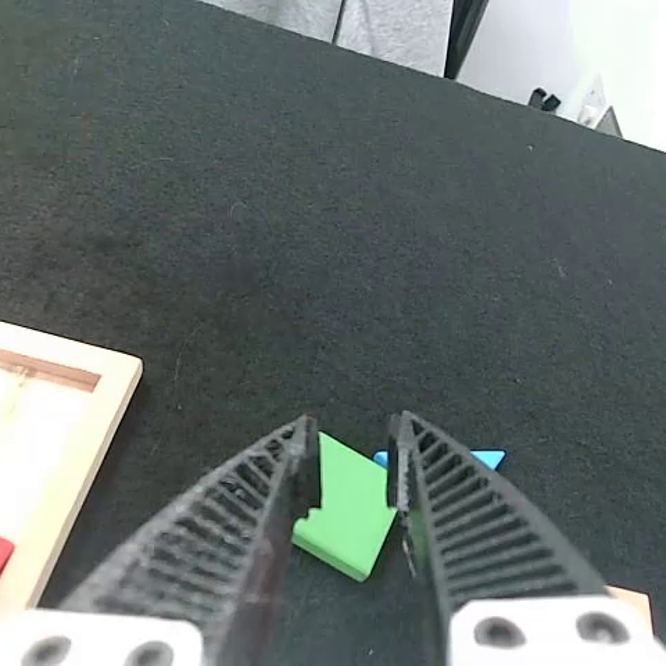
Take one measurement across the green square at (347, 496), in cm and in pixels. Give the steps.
True span: about 3.4 cm
Opposite edges: (322, 559), (364, 457)
Span in the image = sqrt((364 - 322)^2 + (559 - 457)^2) = 110 px
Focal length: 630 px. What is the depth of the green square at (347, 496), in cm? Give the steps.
Distance = focal length * true span / span in the image = 630 * 3.4 / 110 = 19.5 cm
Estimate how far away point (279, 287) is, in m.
0.264
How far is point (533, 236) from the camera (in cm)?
32.9
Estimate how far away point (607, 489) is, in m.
0.241
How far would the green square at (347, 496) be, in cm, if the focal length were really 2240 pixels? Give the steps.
Distance = focal length * true span / span in the image = 2240 * 3.4 / 110 = 69.2 cm
